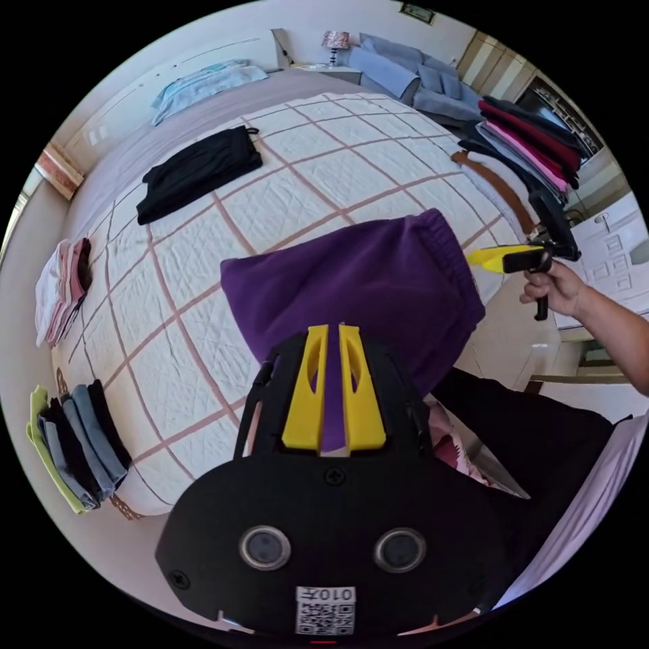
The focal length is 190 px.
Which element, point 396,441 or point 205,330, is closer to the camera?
point 396,441

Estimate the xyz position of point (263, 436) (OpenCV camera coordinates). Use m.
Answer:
(-0.024, 0.039, 0.063)

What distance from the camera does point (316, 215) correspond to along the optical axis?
1.313ft

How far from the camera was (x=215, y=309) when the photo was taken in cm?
35.5

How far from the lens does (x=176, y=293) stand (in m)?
0.352

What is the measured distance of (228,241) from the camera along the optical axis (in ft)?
1.230

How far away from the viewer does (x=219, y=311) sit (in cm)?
35.5

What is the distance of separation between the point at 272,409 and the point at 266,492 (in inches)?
1.33

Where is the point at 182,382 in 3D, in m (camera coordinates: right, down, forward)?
(-0.310, 0.109, 0.329)

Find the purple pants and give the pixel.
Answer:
[358,284]

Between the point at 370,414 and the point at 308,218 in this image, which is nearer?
the point at 370,414

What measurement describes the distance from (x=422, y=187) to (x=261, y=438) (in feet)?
2.293

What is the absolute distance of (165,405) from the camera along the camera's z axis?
0.316 m

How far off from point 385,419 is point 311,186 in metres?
0.540

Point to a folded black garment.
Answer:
[196, 172]

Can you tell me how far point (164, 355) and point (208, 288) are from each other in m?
0.186

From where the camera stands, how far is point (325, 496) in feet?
0.137

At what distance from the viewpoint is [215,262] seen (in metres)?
0.366
